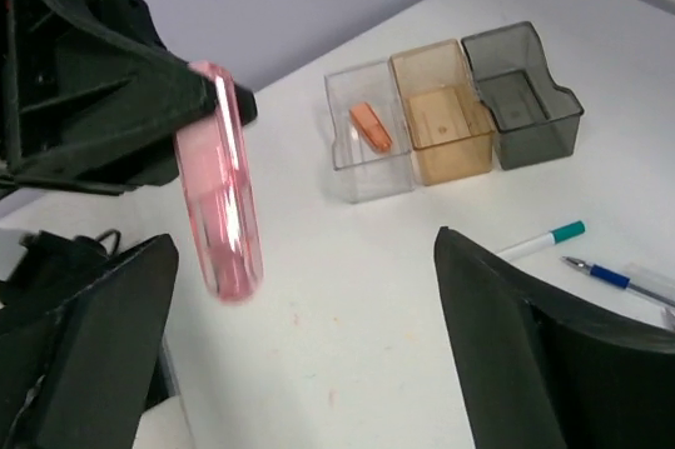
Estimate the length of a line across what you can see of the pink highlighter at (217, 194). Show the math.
Actual size ~ 8.5 cm
Edges: (196, 62), (235, 302)
Apparent size = sqrt((235 - 196)**2 + (302 - 62)**2) = 243 px
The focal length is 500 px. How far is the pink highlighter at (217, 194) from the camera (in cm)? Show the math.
Distance = focal length * actual size / apparent size = 500 * 8.5 / 243 = 17.5 cm
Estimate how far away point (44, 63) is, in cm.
20.1
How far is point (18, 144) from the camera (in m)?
0.185
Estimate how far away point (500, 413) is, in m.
0.099
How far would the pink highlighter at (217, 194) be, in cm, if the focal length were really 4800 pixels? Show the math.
Distance = focal length * actual size / apparent size = 4800 * 8.5 / 243 = 167.9 cm
